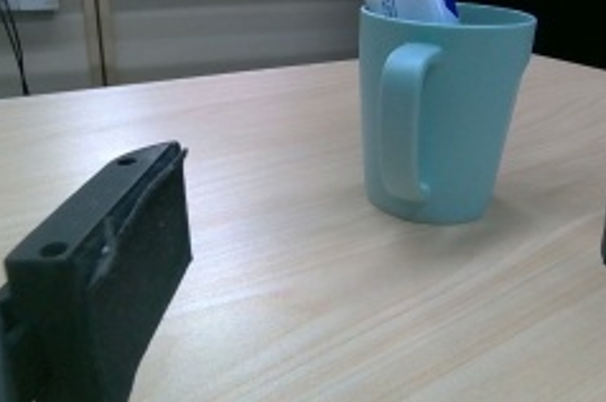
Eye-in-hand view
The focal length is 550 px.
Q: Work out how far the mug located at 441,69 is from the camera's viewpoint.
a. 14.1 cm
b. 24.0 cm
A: b.
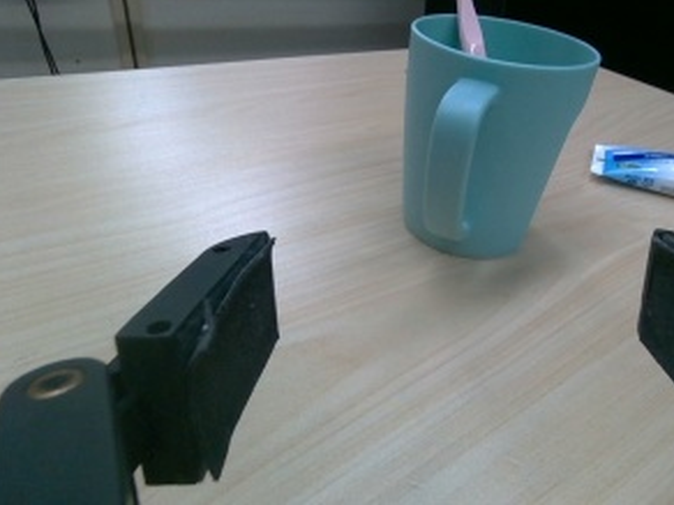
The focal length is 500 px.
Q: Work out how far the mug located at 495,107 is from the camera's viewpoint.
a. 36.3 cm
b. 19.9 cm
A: b.
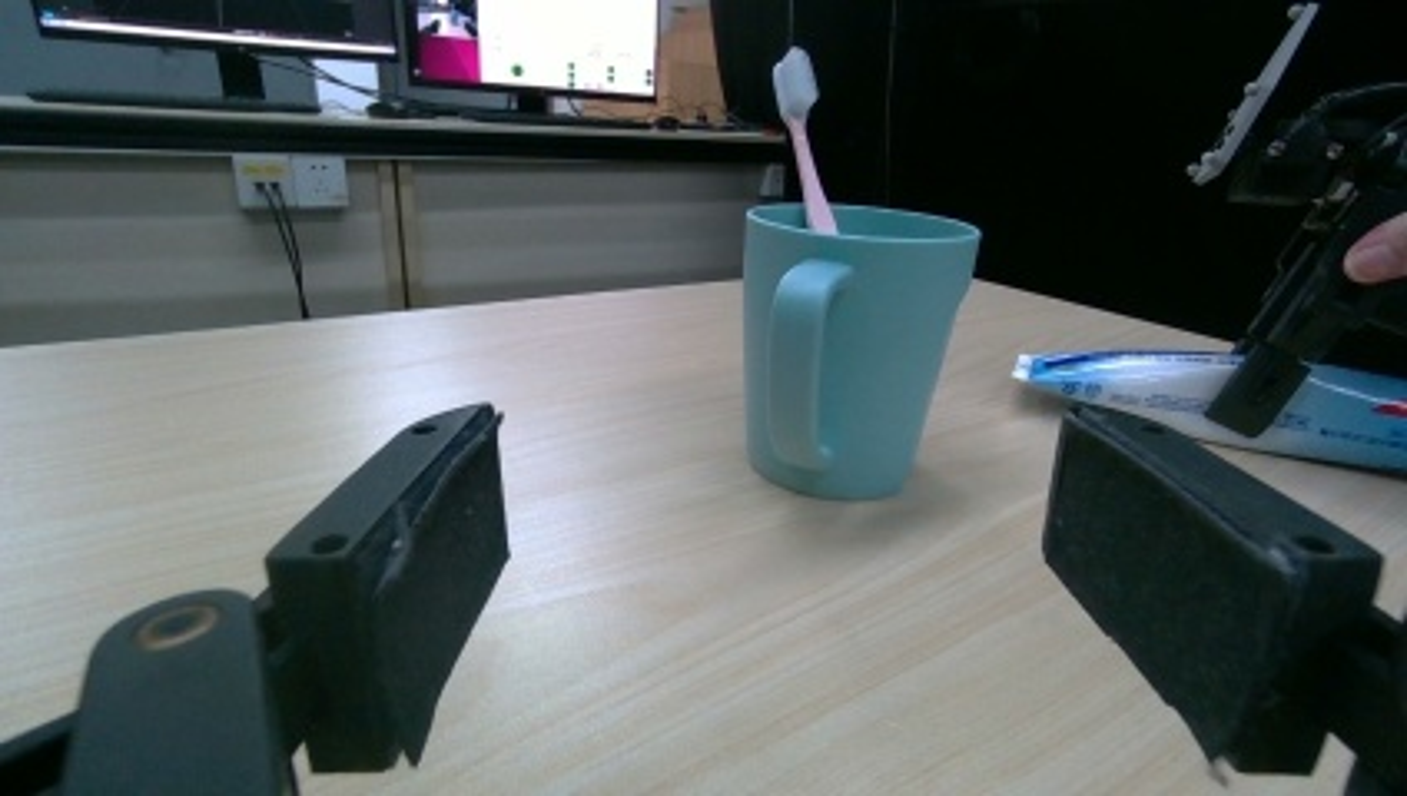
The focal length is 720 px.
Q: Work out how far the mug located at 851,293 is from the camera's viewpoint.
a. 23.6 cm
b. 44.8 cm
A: a.
